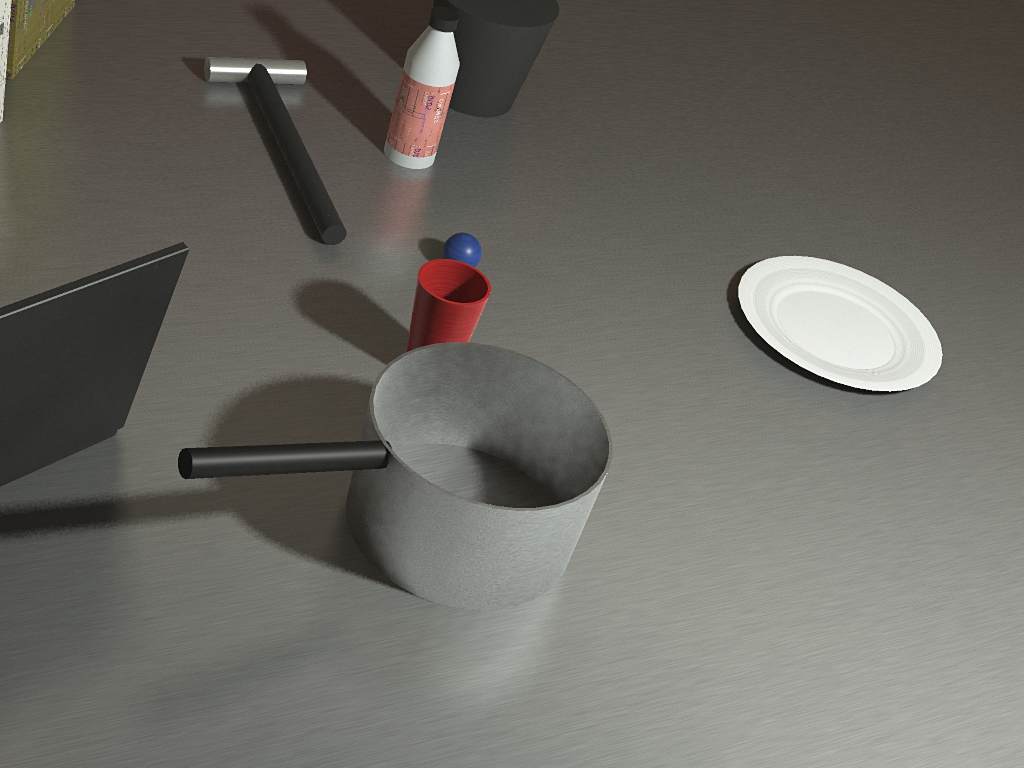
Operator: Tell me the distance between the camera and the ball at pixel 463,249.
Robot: 1.65m
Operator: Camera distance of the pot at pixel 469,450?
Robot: 1.46m
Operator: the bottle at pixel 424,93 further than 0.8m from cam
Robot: yes
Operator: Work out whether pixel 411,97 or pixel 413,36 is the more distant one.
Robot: pixel 413,36
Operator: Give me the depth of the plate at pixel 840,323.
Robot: 1.78m
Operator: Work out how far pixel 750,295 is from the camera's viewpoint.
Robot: 1.75m
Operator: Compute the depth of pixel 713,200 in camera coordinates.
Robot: 1.92m
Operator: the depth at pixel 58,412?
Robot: 1.27m
